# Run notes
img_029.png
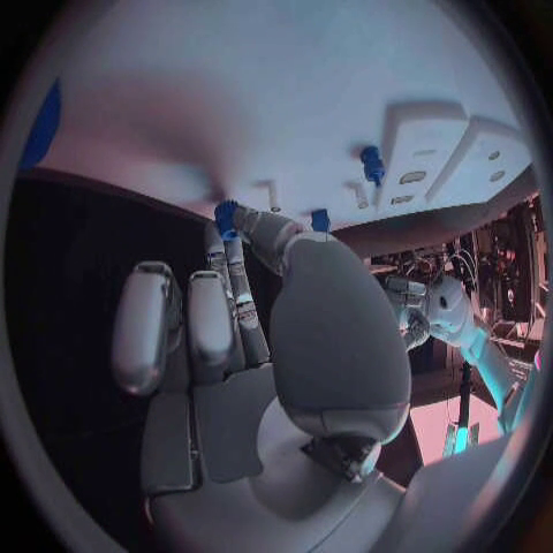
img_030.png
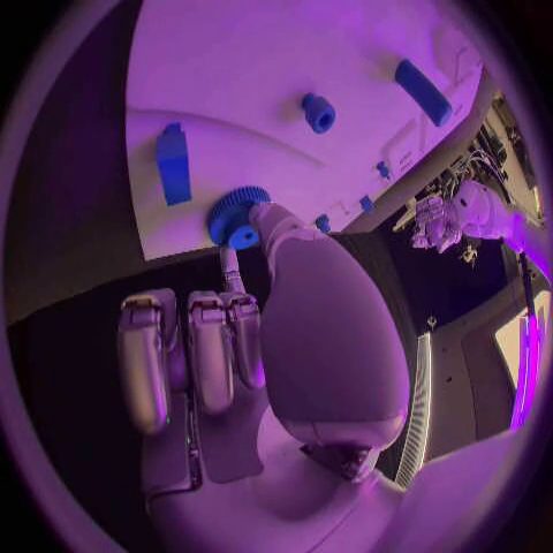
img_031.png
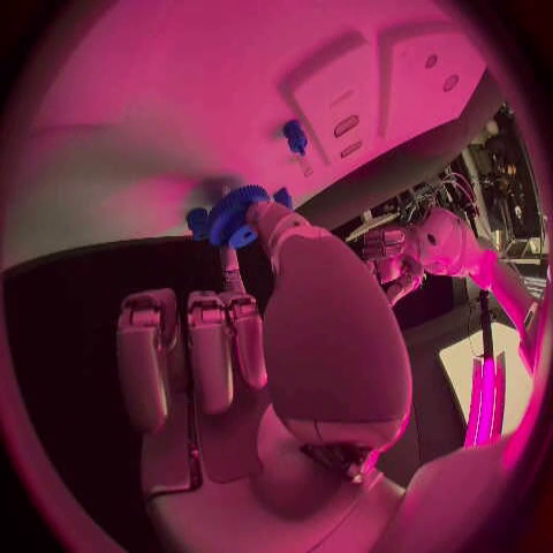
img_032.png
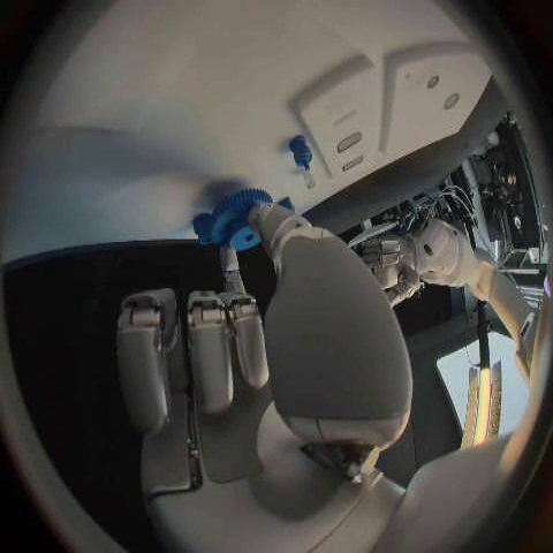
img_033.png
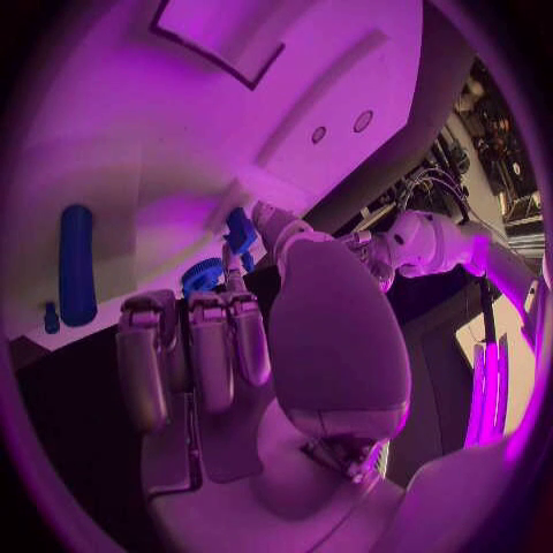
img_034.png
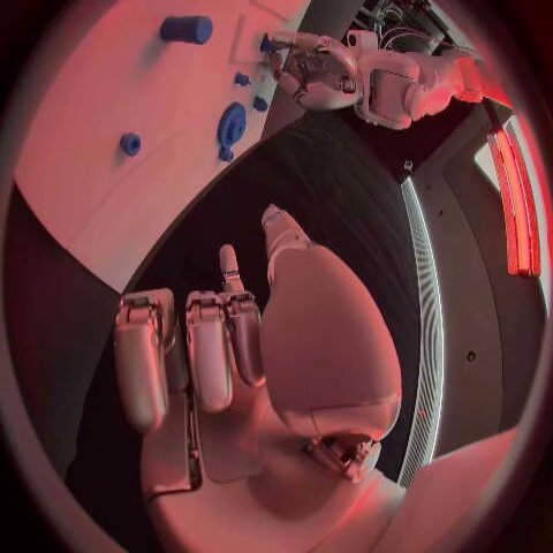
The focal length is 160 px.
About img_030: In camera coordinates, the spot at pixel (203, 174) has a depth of 81 millimeters.
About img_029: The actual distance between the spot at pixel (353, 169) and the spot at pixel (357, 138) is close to 30 millimeters.
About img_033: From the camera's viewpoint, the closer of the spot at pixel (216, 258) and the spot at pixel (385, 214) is the spot at pixel (216, 258).
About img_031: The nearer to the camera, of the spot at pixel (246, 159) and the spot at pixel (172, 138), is the spot at pixel (172, 138).
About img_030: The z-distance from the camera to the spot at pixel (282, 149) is 90 millimeters.
